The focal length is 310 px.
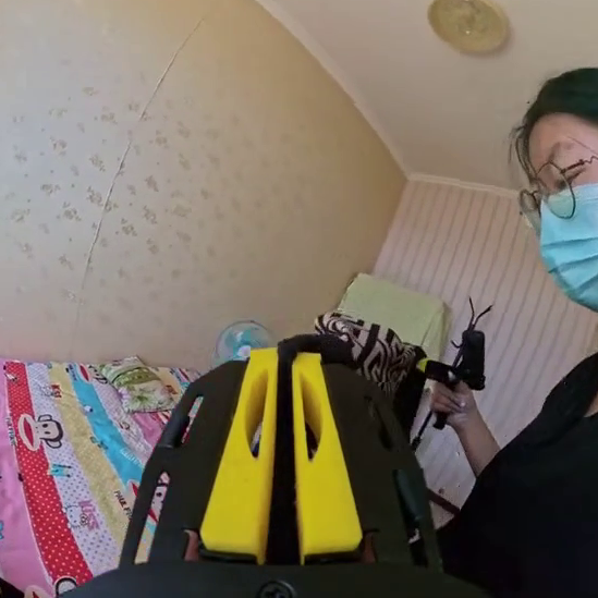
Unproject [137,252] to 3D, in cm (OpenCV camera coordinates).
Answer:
(-89.6, -29.2, 160.1)

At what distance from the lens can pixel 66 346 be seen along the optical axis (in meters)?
1.401

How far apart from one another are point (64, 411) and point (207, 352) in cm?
117.3

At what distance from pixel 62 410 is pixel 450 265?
323.3 cm

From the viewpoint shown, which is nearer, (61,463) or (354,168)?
(61,463)

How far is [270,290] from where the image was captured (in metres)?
2.438

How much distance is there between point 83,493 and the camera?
69.6cm

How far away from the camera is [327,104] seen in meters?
2.253

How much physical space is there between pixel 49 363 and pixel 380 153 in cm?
323.1

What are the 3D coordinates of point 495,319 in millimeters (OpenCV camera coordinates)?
(1800, 122, 2514)

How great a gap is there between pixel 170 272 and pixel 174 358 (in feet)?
1.951

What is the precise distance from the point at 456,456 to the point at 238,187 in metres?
2.894

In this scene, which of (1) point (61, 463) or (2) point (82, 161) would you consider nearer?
(1) point (61, 463)

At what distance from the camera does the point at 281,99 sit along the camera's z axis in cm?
195.9

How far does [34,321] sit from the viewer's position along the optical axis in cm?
124.0

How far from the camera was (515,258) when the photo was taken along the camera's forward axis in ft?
8.309

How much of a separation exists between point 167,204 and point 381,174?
7.282 ft

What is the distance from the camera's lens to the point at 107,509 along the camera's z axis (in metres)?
0.686

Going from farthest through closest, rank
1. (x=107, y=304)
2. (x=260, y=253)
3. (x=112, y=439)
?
(x=260, y=253), (x=107, y=304), (x=112, y=439)

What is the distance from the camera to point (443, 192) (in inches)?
122.99

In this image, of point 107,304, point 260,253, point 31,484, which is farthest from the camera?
point 260,253

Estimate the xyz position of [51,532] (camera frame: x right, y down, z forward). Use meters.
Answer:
(-0.690, 0.597, 0.503)
